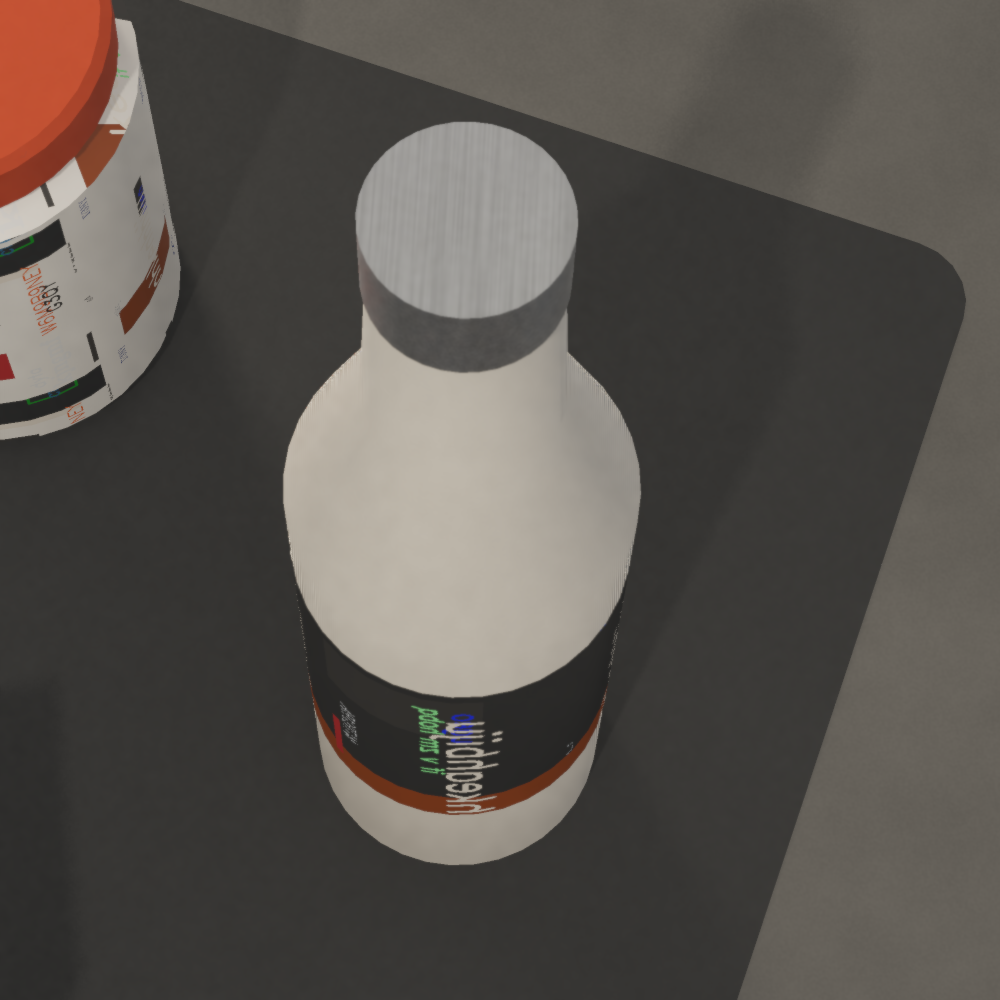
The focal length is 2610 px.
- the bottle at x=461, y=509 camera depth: 40.0 centimetres
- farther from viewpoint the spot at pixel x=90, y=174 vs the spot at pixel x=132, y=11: the spot at pixel x=132, y=11
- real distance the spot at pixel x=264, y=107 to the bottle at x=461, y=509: 24.8 centimetres
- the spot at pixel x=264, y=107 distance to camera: 62.3 centimetres
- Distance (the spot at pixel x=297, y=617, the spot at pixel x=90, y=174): 11.7 centimetres
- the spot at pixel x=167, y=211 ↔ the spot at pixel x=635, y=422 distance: 11.5 centimetres
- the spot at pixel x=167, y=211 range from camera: 57.1 centimetres
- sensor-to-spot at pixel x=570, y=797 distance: 54.8 centimetres
